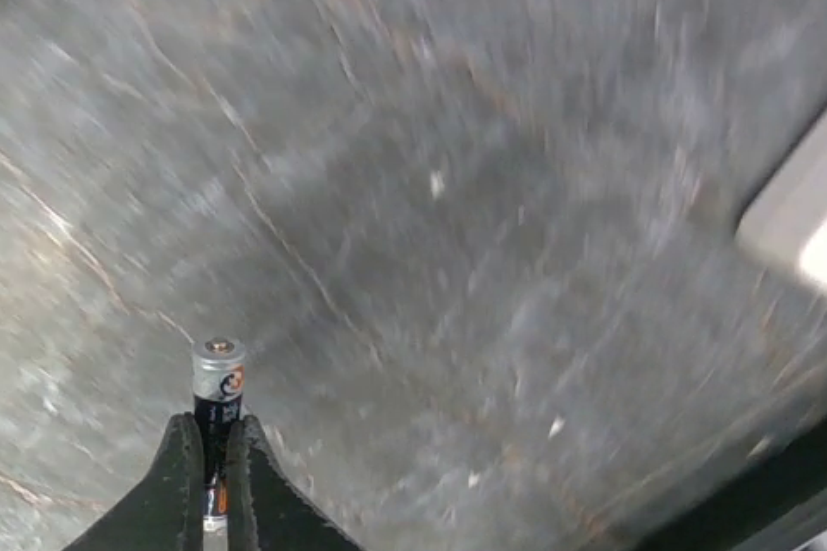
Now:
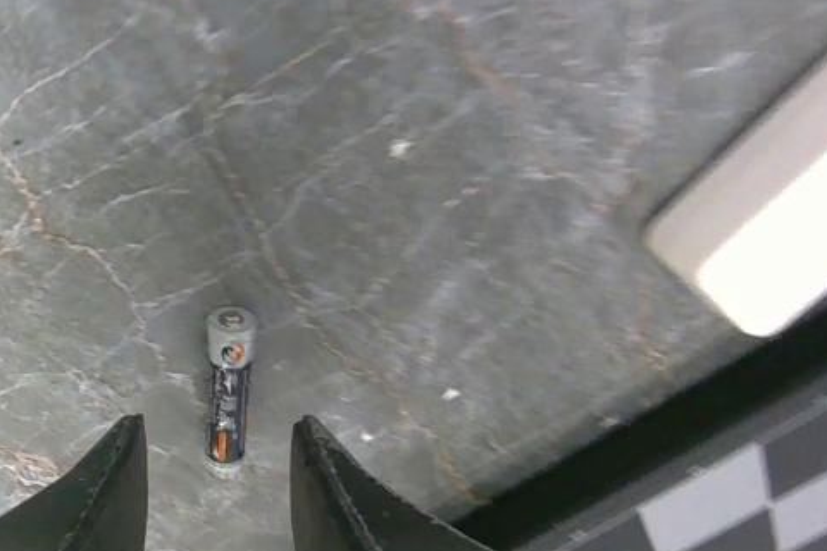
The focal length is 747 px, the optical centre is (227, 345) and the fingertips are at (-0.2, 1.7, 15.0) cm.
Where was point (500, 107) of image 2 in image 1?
[532, 129]
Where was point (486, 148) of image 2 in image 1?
[528, 170]
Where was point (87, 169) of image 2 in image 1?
[148, 244]
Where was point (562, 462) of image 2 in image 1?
[713, 495]
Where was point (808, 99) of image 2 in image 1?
out of view
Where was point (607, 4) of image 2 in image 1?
[618, 11]
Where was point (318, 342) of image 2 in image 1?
[398, 385]
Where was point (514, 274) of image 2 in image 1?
[595, 292]
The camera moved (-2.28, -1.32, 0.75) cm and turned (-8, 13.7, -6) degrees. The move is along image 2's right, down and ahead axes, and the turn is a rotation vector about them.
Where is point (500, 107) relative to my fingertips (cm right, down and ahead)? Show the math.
In image 1: (532, 129)
Lens distortion: small
With the camera's turn undone = (532, 129) rotated by (8, -13.7, 6) degrees = (373, 54)
Shift in x = 373 − 500 = -127 px
Pixels from centre = 373 − 227 = 146 px
Depth = (focal length × move right − pixels from centre × move ahead) / shift = (747 × (-2.28) − 146 × 0.75) / (-127) = (-1703.16 − 109.5) / (-127) = -1812.66 / (-127) = 14.3 cm
Right of the camera = (x − centre x) × depth / focal length = (500 − 227) × 14.3 / 747 = 5.2 cm
Down from the camera = (y − centre y) × depth / focal length = (107 − 345) × 14.3 / 747 = -4.6 cm
From the fingertips = (right, down, depth) − fingertips = (5.2, -4.6, 14.3) − (-0.2, 1.7, 15.0) = (5.4, -6.3, -0.7) cm
Between the fingers? no
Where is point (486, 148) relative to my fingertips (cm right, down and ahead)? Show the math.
In image 1: (528, 170)
Lens distortion: small
With the camera's turn undone = (528, 170) rotated by (8, -13.7, 6) degrees = (364, 94)
Shift in x = 364 − 486 = -122 px
Pixels from centre = 364 − 227 = 137 px
Depth = (focal length × move right − pixels from centre × move ahead) / shift = (747 × (-2.28) − 137 × 0.75) / (-122) = (-1703.16 − 102.75) / (-122) = -1805.91 / (-122) = 14.8 cm
Right of the camera = (x − centre x) × depth / focal length = (486 − 227) × 14.8 / 747 = 5.1 cm
Down from the camera = (y − centre y) × depth / focal length = (148 − 345) × 14.8 / 747 = -3.9 cm
From the fingertips = (right, down, depth) − fingertips = (5.1, -3.9, 14.8) − (-0.2, 1.7, 15.0) = (5.3, -5.6, -0.2) cm
Between the fingers? no
